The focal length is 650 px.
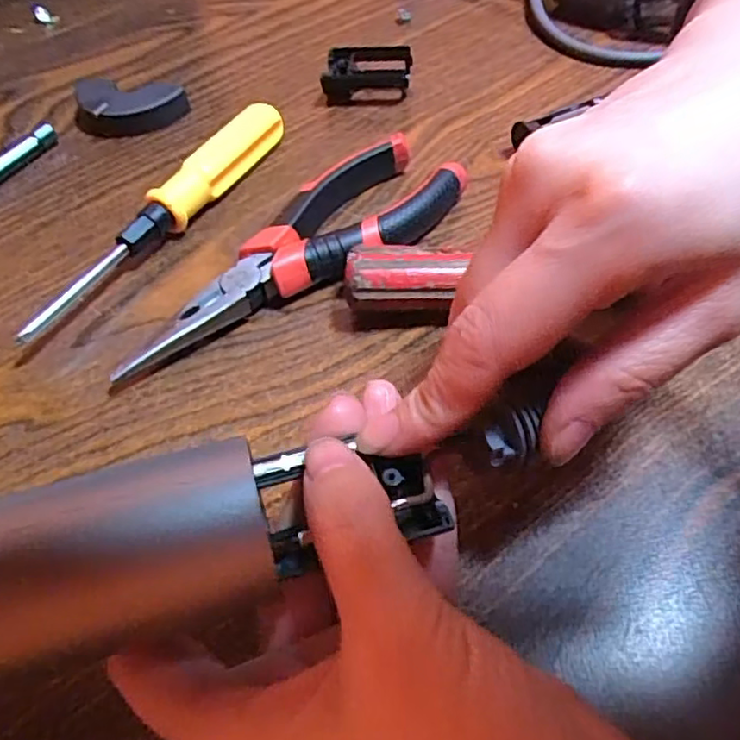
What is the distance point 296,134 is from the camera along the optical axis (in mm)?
322

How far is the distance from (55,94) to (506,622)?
36.0 cm

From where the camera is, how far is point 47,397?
23.5 centimetres

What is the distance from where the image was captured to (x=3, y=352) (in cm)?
25.0

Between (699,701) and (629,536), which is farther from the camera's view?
(629,536)

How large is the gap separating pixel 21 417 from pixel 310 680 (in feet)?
0.52

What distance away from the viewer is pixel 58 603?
127 millimetres

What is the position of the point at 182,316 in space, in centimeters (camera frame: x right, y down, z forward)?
(-6.9, -2.0, 23.7)

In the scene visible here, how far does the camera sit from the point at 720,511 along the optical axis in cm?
18.7

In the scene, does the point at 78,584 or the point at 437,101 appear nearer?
the point at 78,584

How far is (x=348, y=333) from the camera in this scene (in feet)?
0.79

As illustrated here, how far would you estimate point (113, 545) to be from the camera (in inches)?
5.20

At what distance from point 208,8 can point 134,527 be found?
15.10 inches

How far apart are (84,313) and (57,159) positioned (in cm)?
11.7

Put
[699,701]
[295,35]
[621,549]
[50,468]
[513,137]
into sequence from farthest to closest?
[295,35] > [513,137] > [50,468] > [621,549] > [699,701]

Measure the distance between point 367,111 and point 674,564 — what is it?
9.99 inches

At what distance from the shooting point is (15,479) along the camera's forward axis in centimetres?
21.5

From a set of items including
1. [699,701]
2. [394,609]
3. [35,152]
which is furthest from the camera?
[35,152]

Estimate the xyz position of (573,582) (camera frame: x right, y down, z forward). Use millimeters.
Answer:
(57, 59, 181)

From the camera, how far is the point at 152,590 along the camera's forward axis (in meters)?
0.13

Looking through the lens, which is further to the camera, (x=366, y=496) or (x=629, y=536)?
(x=629, y=536)

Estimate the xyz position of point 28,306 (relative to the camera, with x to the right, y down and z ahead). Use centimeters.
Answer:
(-13.9, -2.6, 26.4)

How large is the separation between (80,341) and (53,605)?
5.69 inches
